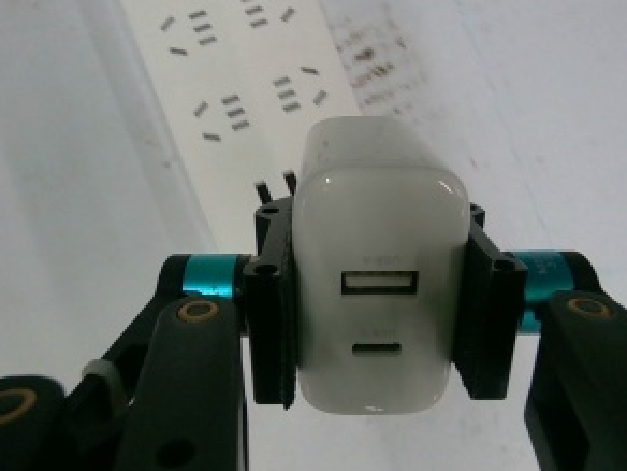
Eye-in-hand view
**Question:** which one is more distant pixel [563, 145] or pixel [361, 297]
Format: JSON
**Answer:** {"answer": "pixel [563, 145]"}

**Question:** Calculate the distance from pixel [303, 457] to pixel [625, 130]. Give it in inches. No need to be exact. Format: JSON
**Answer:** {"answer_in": 10}

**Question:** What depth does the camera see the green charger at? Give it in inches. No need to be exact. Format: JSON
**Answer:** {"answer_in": null}

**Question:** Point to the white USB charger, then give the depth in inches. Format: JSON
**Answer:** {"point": [376, 280], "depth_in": 4}

